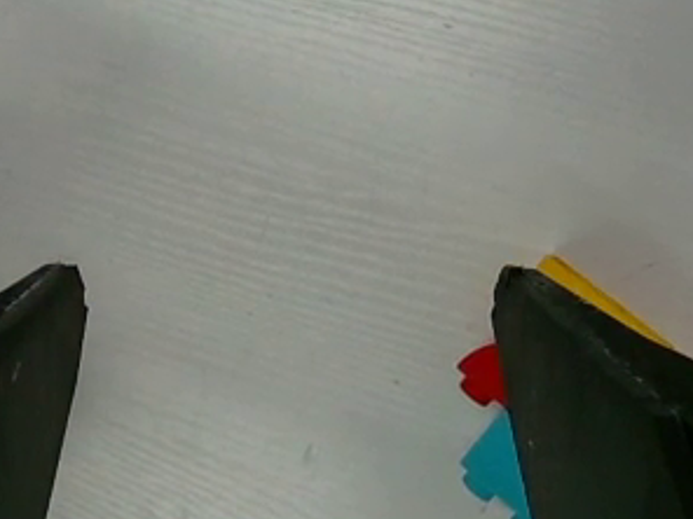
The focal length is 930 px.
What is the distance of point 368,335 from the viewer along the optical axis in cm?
28.6

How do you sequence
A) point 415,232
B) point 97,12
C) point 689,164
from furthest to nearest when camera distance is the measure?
1. point 97,12
2. point 415,232
3. point 689,164

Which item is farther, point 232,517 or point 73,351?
point 232,517

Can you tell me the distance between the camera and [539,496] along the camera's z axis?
128 millimetres

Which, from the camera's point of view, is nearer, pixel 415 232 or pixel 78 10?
pixel 415 232

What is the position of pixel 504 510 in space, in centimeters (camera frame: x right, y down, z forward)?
(4.5, 7.2, 27.7)

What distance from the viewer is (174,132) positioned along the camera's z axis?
302 millimetres

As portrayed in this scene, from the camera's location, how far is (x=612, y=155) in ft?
0.874

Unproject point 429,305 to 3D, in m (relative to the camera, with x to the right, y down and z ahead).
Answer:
(0.024, 0.013, 0.281)

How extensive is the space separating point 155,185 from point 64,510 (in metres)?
0.114

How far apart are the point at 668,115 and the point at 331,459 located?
5.59 inches

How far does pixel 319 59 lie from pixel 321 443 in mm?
119

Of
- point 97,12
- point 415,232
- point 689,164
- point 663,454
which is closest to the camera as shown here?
point 663,454

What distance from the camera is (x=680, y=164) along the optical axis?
26.2 cm

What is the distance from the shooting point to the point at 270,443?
0.296 m

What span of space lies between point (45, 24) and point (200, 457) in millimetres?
158

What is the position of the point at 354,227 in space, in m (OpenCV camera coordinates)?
(0.002, -0.010, 0.287)

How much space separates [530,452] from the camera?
0.132 metres

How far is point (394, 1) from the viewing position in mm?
282

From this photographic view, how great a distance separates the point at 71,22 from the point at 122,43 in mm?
22

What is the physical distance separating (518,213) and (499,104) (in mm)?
33

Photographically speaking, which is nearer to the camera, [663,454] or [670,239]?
[663,454]

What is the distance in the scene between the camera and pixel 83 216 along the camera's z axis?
1.021 feet
